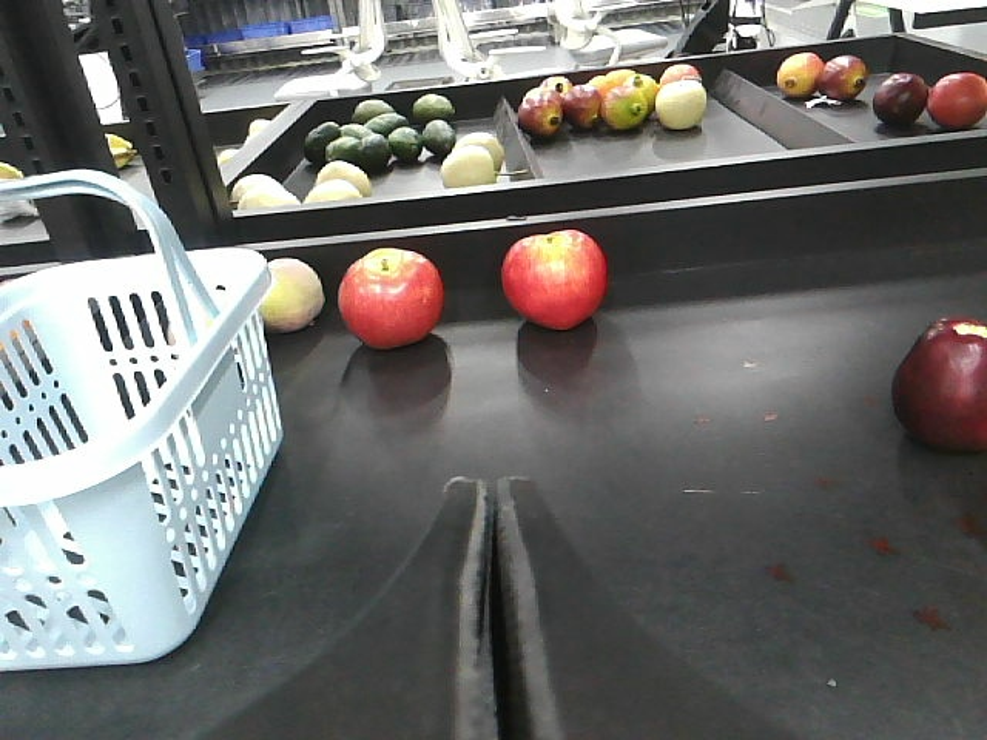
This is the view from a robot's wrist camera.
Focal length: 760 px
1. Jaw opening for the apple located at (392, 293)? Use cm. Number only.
9.7
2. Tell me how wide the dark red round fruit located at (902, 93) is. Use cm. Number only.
7.2
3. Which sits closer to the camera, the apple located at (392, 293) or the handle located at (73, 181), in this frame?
handle
